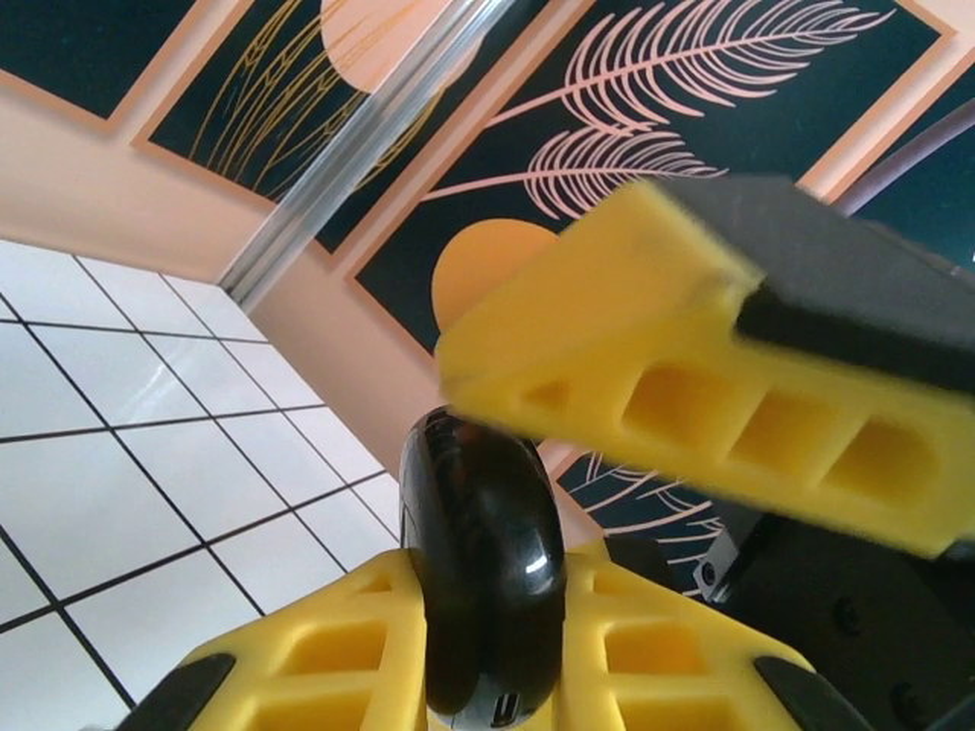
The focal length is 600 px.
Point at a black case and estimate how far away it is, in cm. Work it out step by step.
Location: (480, 564)
Endpoints: (420, 577), (564, 553)
Span in the image = √((564 - 420)² + (577 - 553)²) = 146 px
True span ≈ 1.9 cm
Depth = focal length × true span / span in the image = 600 × 1.9 / 146 = 7.8 cm
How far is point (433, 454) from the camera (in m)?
0.084
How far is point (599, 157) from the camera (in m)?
0.685
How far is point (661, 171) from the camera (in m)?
0.668
